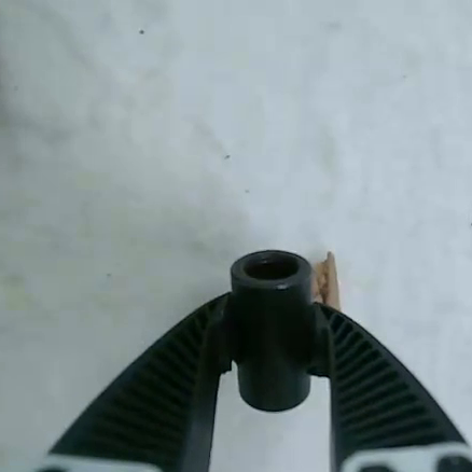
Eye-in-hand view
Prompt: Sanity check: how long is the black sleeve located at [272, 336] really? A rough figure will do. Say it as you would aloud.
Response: Four centimetres

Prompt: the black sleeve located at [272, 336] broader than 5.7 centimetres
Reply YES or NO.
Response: NO

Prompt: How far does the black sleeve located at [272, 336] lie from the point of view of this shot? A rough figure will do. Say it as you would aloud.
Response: Twelve centimetres

